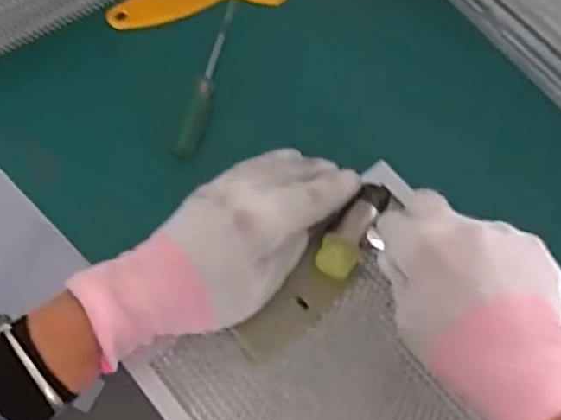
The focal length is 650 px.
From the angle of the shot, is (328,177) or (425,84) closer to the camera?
(328,177)

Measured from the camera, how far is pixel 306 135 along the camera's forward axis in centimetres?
50.4

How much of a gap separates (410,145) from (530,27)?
0.117 meters

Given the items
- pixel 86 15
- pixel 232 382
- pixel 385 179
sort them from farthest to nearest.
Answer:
pixel 86 15 > pixel 385 179 > pixel 232 382

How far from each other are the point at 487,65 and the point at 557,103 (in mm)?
59

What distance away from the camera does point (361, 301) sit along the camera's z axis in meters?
0.386

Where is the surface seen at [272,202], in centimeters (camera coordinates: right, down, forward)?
(-0.4, -0.4, 35.9)

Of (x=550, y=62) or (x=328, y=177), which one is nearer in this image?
(x=328, y=177)

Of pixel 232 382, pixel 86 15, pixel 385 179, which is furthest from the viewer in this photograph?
pixel 86 15

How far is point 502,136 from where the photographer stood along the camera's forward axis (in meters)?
0.513

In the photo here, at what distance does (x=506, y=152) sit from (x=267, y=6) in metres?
0.211

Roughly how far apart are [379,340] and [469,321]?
0.094 m

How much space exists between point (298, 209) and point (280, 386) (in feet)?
0.343

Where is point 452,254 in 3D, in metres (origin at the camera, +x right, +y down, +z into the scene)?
(0.081, 0.021, 0.311)

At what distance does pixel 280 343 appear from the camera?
38.1 centimetres

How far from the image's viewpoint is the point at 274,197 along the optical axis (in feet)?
1.203

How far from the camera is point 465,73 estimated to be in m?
0.518

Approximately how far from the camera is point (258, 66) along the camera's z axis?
48.5 centimetres

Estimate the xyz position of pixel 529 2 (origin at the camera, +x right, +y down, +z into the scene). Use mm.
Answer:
(177, -147, 486)

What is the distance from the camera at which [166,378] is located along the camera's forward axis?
36.0 cm

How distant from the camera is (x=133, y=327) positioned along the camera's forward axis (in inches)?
13.37

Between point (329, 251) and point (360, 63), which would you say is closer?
point (329, 251)

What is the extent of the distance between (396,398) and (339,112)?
0.233m
